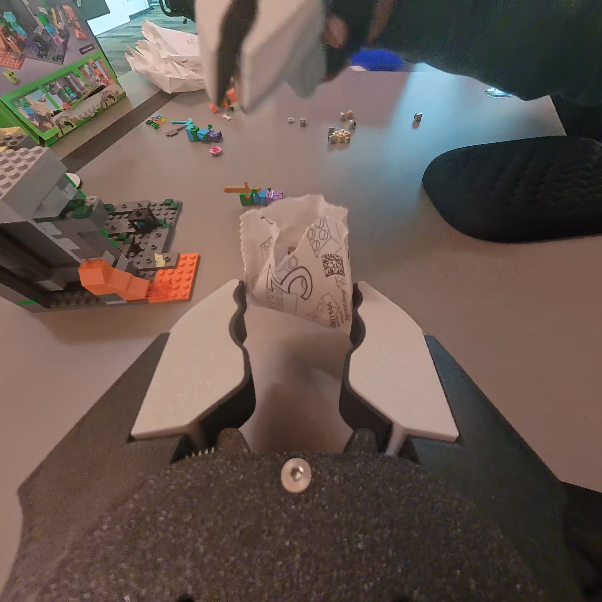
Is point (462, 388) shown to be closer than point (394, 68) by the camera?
Yes

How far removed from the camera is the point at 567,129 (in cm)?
37.3

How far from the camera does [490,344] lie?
167 millimetres

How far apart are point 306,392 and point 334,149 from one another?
293mm

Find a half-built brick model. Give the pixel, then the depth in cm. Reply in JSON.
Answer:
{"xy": [75, 247], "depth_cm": 17.0}

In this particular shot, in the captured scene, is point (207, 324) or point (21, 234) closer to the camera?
point (207, 324)

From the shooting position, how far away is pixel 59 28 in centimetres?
35.7

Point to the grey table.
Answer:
(423, 325)

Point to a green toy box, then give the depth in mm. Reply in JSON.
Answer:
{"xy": [55, 75], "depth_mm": 359}

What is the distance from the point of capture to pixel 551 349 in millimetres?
162

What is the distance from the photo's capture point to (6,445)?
0.15m

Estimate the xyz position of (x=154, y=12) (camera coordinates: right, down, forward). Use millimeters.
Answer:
(-2498, -4914, 4296)

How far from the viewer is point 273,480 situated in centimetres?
4.8

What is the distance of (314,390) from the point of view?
15.9 cm

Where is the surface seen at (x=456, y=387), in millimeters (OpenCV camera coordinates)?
(44, 25, 72)

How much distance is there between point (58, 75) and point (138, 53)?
7.57 inches

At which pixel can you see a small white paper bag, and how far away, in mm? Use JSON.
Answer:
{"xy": [294, 257], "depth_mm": 104}

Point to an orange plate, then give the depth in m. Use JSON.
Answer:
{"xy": [177, 277], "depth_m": 0.209}

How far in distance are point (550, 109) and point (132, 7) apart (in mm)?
6722

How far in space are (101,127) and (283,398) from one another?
1.644 feet

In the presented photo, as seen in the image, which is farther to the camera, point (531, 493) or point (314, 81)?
point (314, 81)

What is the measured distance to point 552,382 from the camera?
152 mm
